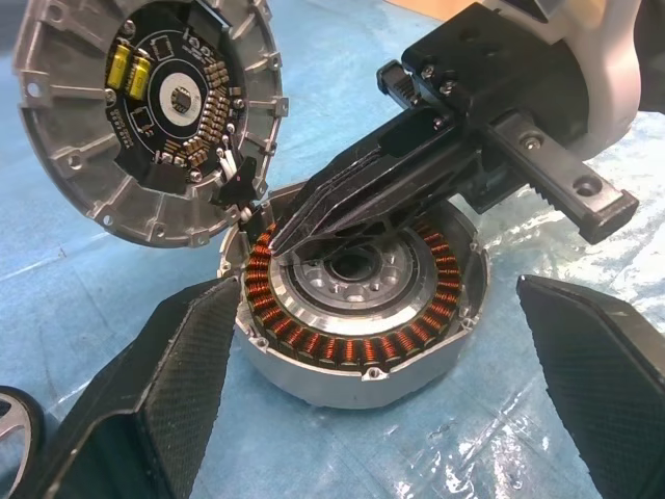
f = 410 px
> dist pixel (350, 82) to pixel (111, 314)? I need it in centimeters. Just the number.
22.0
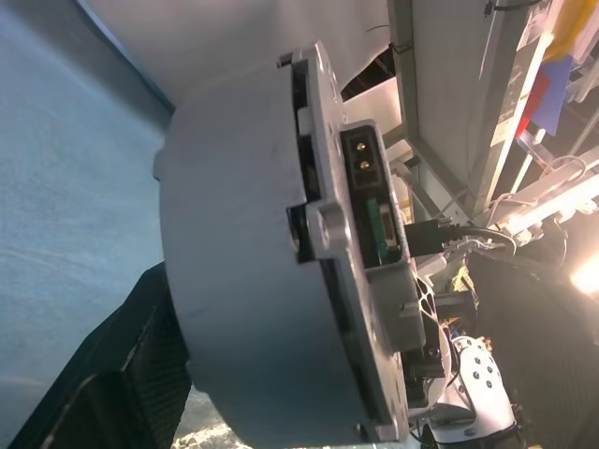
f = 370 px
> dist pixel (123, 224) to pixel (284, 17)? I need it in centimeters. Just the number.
46.8
